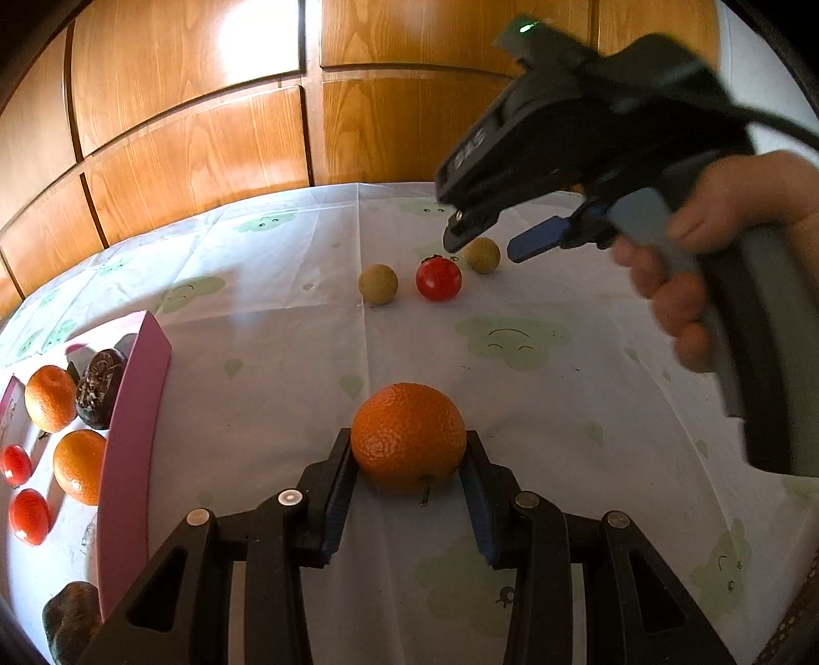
The small red tomato at (439, 278) is roughly 3 centimetres across.
